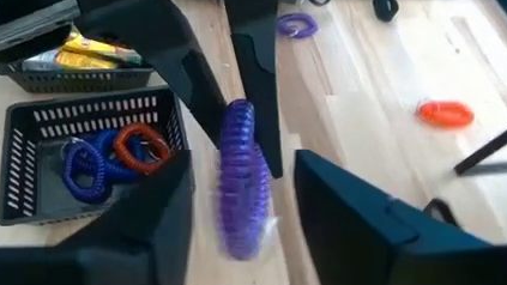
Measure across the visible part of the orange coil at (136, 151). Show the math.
True span ≈ 4.3 cm
Edges: (125, 164), (156, 132)
Span in pixels = √((156 − 125)² + (164 − 132)²) = 45 px
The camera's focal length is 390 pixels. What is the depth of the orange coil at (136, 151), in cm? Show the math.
Depth = focal length × true span ÷ span in pixels = 390 × 4.3 ÷ 45 = 37.3 cm
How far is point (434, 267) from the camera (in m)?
0.050
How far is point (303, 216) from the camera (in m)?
0.095
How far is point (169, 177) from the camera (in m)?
0.085
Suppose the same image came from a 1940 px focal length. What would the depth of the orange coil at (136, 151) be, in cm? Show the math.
Depth = focal length × true span ÷ span in pixels = 1940 × 4.3 ÷ 45 = 185.4 cm
